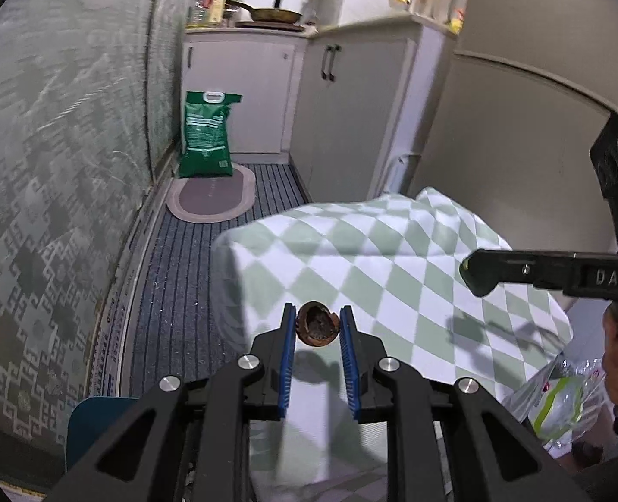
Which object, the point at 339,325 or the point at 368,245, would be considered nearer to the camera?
the point at 339,325

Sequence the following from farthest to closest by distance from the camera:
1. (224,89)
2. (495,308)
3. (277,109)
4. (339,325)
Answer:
(277,109) > (224,89) > (495,308) > (339,325)

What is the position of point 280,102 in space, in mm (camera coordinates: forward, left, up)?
(1159, 145, 728)

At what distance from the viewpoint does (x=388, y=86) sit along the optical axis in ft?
1.50

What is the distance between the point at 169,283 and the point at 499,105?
2.815 feet

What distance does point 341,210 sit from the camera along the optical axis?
0.28m

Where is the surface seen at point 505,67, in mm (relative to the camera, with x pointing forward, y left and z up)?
(243, -296, 279)

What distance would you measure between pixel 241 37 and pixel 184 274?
1.05 meters

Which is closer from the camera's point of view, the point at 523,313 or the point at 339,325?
the point at 339,325

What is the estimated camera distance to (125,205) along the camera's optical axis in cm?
58.9

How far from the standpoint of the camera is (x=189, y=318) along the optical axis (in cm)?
61.6

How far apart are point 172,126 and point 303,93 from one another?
2.200 ft

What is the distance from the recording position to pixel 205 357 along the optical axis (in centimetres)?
54.8

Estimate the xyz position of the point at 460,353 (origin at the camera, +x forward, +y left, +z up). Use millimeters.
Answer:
(142, -97, -67)

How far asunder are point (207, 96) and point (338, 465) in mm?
1331

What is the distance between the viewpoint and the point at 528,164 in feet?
0.85

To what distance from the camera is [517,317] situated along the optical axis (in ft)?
0.56

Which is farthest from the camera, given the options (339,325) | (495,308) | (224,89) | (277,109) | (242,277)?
(277,109)

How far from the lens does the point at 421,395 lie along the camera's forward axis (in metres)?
0.06

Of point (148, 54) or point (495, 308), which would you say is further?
point (148, 54)

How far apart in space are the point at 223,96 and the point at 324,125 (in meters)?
0.59

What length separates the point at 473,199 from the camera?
0.38m

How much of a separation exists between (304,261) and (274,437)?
12.2cm
